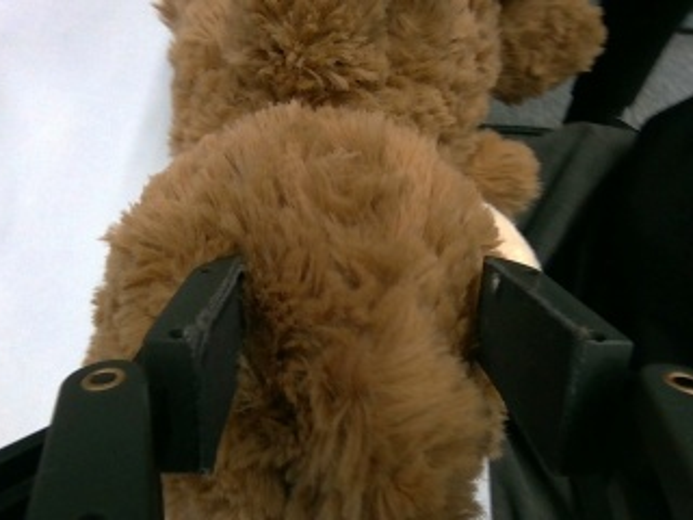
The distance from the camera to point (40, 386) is 0.199 meters.
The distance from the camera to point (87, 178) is 0.235 meters.
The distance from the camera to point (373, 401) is 0.083 meters.
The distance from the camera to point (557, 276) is 0.322 meters.
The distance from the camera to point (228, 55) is 0.153 meters.
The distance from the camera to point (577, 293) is 0.299 meters.
